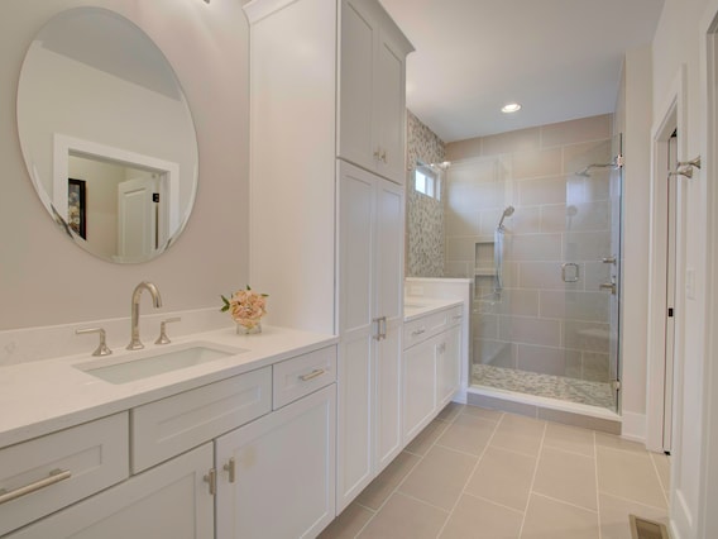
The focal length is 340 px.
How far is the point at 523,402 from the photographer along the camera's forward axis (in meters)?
2.83

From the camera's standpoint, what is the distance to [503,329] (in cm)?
371

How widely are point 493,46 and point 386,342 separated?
2130 millimetres

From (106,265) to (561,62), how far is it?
10.4 feet

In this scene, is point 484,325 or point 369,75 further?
point 484,325

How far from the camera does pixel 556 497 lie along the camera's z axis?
1846 millimetres

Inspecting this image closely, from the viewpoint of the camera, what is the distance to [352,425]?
62.1 inches

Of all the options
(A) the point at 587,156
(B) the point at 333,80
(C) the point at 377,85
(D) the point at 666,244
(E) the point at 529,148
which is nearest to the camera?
(B) the point at 333,80

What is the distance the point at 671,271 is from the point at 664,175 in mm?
600

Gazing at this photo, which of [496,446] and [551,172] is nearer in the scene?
[496,446]

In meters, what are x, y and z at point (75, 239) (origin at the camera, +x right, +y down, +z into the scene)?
(-0.98, -0.10, 1.13)

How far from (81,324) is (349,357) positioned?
1.02m

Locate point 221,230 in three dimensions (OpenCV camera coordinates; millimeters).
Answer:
(-661, -184, 1610)

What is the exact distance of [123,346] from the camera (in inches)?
48.6

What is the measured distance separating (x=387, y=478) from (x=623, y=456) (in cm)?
156

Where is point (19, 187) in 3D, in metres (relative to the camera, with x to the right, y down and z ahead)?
(-1.05, -0.25, 1.01)

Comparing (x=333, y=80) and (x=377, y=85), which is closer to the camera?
(x=333, y=80)

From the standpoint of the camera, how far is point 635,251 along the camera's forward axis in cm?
248

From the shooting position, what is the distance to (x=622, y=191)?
2.54 m

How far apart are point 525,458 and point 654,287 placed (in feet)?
4.47

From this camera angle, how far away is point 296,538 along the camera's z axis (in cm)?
125

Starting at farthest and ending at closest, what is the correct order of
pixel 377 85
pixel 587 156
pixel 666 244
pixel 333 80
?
pixel 587 156 > pixel 666 244 > pixel 377 85 > pixel 333 80

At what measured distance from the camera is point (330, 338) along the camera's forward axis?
1.42 metres
